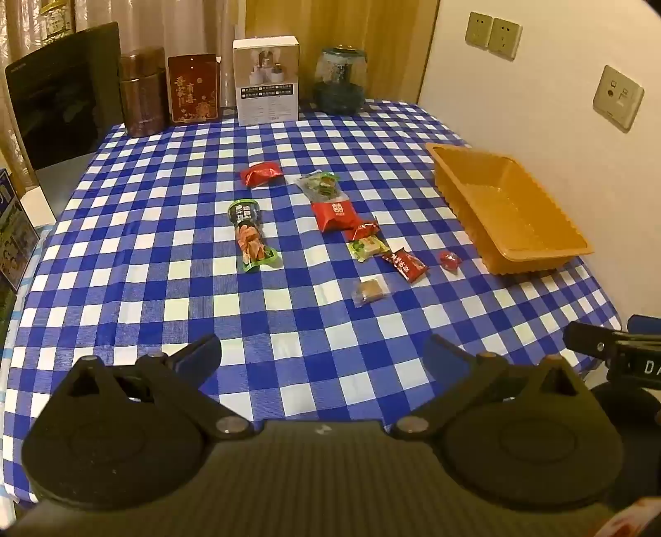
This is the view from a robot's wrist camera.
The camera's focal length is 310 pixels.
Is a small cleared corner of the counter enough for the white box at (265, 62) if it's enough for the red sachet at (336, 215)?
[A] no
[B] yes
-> A
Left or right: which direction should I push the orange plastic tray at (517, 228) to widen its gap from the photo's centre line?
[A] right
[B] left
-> A
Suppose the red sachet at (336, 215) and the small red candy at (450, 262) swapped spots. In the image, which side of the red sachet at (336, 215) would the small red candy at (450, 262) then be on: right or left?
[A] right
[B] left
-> B
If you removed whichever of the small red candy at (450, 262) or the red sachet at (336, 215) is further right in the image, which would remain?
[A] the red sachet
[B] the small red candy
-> A
